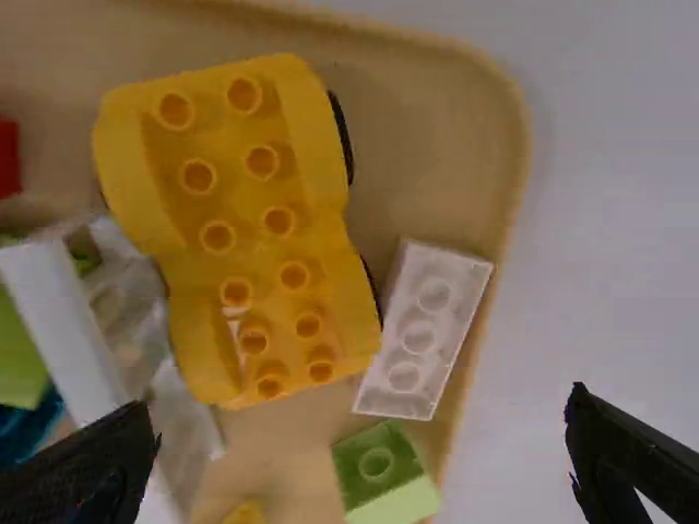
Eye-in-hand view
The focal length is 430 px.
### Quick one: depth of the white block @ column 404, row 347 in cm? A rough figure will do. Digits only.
15

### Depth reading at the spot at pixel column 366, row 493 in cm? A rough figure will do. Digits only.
15

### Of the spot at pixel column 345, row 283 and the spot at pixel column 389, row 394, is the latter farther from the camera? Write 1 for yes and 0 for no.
1

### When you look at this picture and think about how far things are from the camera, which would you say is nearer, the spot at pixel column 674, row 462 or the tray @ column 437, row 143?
spot at pixel column 674, row 462

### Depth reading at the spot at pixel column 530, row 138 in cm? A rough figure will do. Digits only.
15

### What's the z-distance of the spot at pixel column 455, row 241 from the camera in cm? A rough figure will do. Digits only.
15

